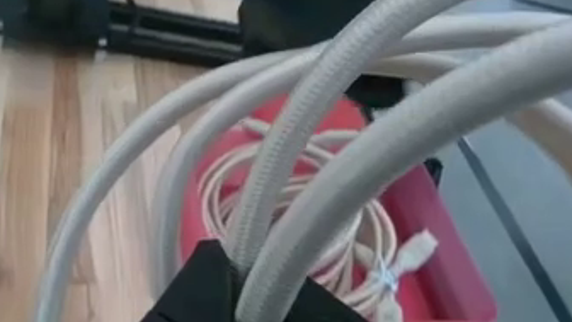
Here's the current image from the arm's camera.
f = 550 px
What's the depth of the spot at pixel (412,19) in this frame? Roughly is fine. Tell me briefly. Measured from the camera, the spot at pixel (412,19) is 8 centimeters away.
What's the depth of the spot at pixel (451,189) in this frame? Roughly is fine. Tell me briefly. Measured from the camera, the spot at pixel (451,189) is 238 centimeters away.
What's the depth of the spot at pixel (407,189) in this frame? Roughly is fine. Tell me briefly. Measured from the camera, the spot at pixel (407,189) is 60 centimeters away.
